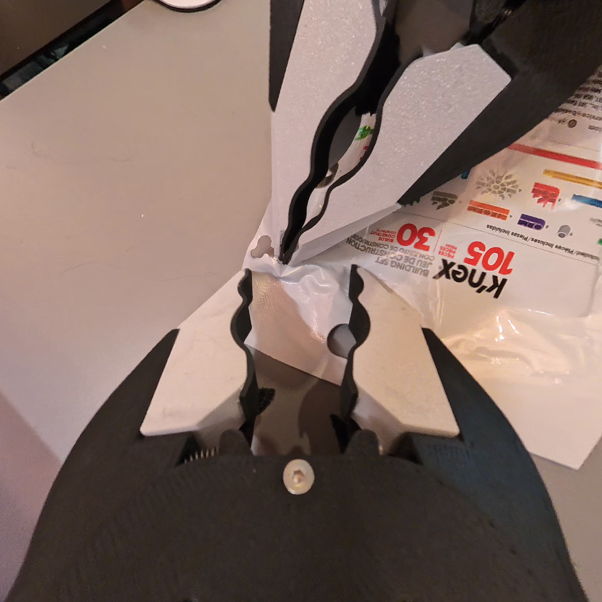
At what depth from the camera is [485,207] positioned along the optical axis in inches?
5.45

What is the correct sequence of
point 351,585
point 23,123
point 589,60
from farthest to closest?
point 23,123
point 589,60
point 351,585

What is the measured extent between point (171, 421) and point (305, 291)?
0.328ft

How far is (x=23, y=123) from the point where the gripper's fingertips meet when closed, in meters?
0.227

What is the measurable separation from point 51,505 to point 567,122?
239 millimetres

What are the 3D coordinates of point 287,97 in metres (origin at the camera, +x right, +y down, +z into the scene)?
(-0.005, -0.071, 0.088)

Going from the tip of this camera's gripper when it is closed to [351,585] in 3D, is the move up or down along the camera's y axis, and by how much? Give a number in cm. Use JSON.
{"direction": "down", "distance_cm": 5.7}

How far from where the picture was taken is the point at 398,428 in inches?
2.42

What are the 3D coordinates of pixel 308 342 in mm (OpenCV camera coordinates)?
(5, 23, 143)

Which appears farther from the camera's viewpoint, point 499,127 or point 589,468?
point 589,468

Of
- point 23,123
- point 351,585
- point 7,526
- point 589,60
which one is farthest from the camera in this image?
point 23,123

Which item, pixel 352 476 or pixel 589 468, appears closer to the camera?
pixel 352 476

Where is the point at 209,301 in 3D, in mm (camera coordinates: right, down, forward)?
(-39, 0, 107)

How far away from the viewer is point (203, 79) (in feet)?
0.615

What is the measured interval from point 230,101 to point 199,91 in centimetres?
2.5

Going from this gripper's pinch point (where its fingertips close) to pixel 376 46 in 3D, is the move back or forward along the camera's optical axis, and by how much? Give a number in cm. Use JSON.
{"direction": "back", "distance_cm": 7.9}

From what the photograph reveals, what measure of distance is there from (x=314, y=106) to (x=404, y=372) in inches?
3.63

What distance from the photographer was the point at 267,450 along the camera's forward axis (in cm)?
13.1

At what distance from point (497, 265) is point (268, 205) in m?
0.138

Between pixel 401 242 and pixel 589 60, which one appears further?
pixel 401 242

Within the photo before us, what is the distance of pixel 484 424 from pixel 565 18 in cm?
9.7

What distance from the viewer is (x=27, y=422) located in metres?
0.134

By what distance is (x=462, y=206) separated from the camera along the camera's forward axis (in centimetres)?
14.1

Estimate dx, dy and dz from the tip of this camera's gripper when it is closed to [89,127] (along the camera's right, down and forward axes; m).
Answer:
(-0.149, -0.107, 0.026)

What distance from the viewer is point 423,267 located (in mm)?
147

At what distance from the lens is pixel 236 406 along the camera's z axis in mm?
69

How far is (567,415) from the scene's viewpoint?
0.133 metres
